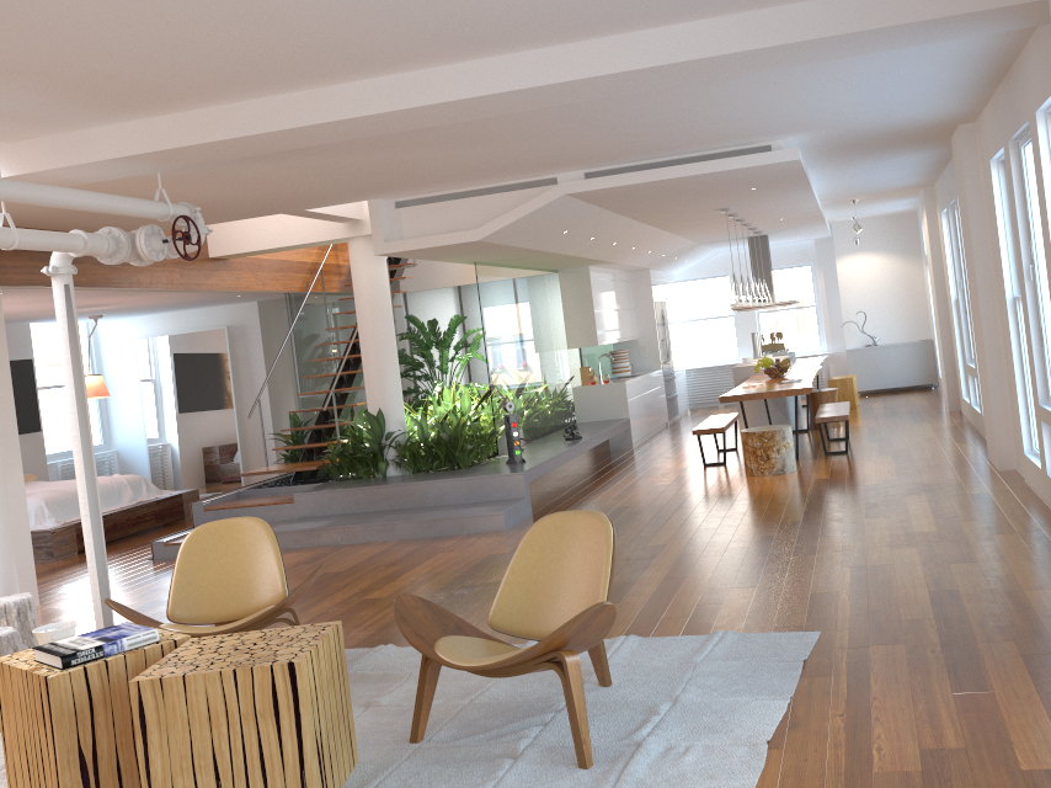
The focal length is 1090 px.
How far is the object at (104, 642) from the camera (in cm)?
391.2
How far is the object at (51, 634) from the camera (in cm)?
404.2
